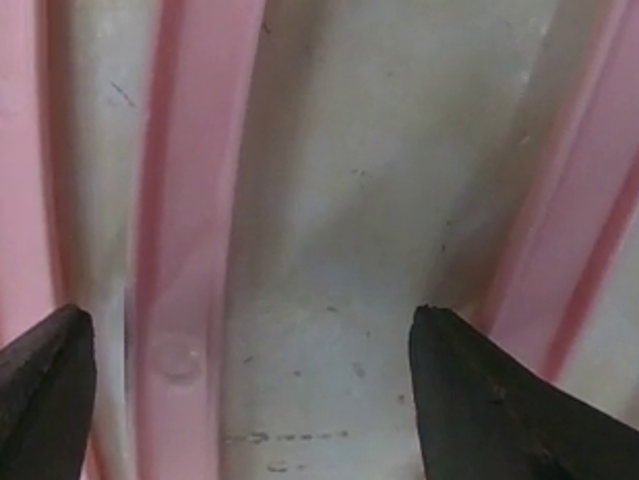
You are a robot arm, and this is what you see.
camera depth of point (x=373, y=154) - 14.4 centimeters
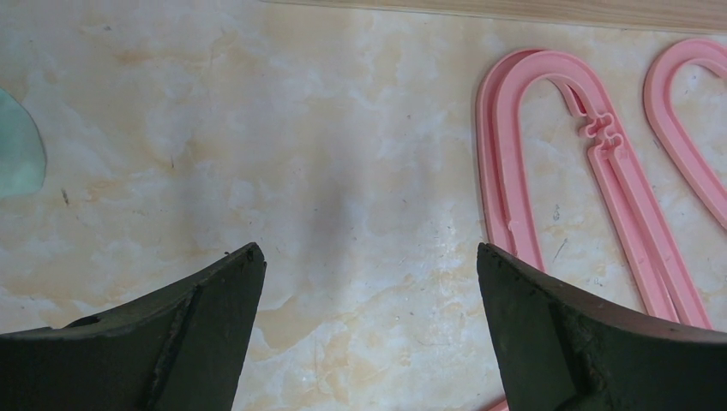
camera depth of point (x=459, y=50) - 22.8 centimeters
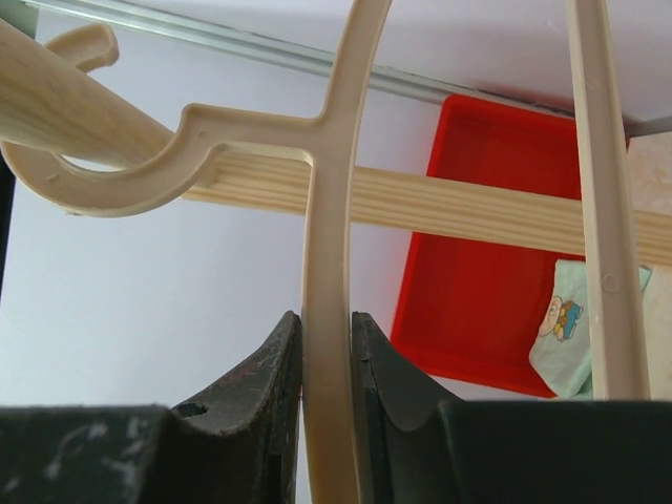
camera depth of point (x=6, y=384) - 76.1 centimeters
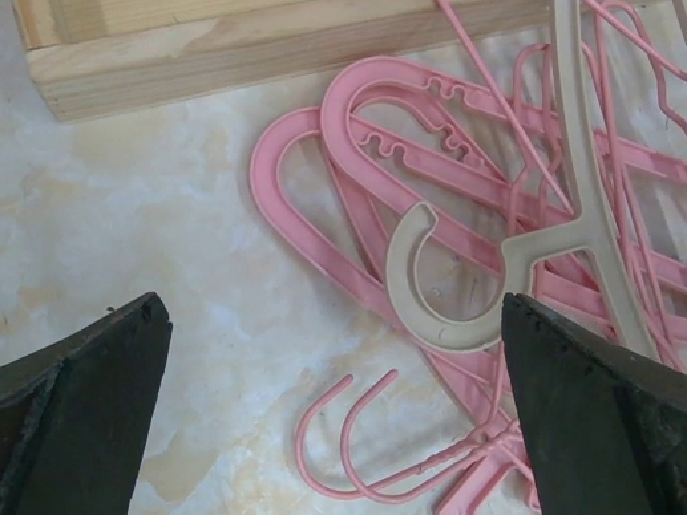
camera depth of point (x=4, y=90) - 29.0 centimeters
